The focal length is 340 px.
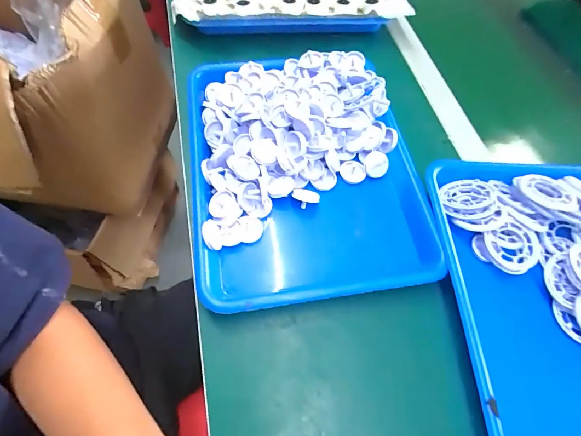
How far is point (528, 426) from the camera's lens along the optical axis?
0.308 meters

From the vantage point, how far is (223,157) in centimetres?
39.3

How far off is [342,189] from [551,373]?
27.7cm

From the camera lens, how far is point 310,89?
42.7 cm

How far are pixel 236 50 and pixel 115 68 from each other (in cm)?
20.0

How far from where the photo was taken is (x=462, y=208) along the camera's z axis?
14.64 inches

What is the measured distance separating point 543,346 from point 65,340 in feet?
1.455

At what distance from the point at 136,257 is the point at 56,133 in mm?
465

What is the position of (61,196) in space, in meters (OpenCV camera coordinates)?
(-0.424, -0.039, 0.629)

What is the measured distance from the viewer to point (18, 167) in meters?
0.467

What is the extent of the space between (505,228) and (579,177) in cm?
14.2

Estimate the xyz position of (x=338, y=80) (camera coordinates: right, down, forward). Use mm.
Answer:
(63, -183, 452)

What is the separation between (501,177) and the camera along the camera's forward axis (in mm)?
403

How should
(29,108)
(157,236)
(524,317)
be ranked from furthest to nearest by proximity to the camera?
(157,236) → (29,108) → (524,317)

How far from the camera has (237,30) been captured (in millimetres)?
524

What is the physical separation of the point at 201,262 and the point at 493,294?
0.311 meters

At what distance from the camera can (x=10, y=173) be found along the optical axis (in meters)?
0.470

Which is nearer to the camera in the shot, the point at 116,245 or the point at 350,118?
the point at 350,118

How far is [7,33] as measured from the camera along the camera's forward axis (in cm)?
70.1

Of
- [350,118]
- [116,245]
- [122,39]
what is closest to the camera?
[350,118]

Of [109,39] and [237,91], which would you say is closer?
[237,91]

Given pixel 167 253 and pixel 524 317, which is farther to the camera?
pixel 167 253

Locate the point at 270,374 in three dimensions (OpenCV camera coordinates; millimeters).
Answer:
(-18, 144, 311)
